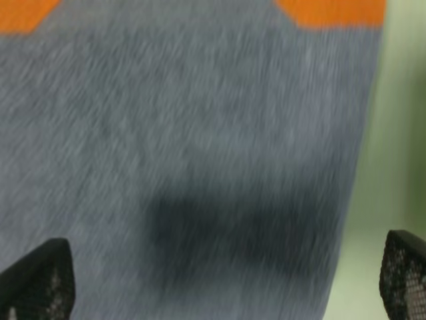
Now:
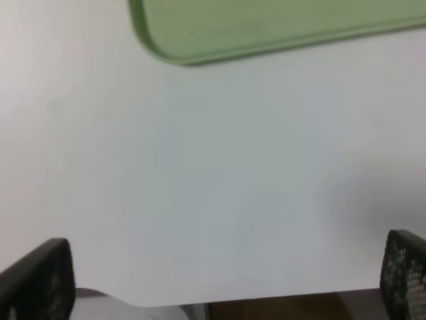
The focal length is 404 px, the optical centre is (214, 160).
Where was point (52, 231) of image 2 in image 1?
out of view
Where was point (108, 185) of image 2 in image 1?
out of view
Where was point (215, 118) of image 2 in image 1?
out of view
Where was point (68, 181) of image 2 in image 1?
out of view
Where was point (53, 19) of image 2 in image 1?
out of view
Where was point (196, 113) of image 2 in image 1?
out of view
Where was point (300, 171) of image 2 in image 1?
out of view
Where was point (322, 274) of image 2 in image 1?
out of view
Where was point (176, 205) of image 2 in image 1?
out of view
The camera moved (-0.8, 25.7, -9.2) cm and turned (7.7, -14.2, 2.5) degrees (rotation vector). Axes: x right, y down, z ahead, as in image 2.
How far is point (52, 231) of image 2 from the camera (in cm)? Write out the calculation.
Same point in image 1: out of view, so can't triangulate
Depth ≈ 34.5 cm
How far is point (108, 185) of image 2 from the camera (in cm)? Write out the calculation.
Same point in image 1: out of view, so can't triangulate
Depth ≈ 33.4 cm
